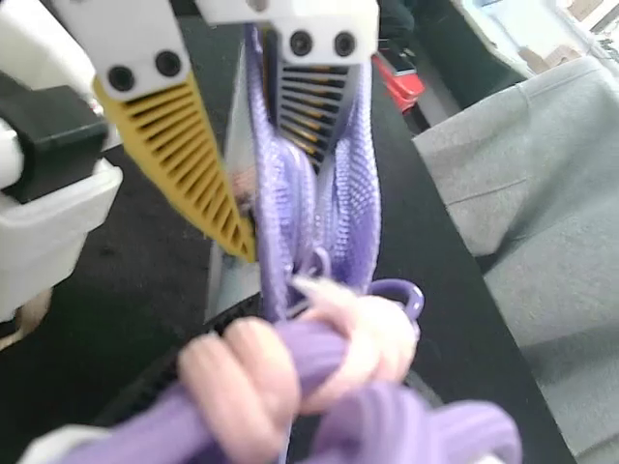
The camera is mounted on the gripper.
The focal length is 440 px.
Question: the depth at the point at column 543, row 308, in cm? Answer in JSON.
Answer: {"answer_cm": 63.7}

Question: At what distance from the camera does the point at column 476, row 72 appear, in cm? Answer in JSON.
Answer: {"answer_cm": 256.8}

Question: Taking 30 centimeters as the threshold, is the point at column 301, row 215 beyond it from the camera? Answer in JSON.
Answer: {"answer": false}

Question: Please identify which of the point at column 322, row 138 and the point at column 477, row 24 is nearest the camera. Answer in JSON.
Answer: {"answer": "point at column 322, row 138"}

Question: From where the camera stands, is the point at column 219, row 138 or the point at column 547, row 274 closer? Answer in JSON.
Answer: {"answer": "point at column 219, row 138"}

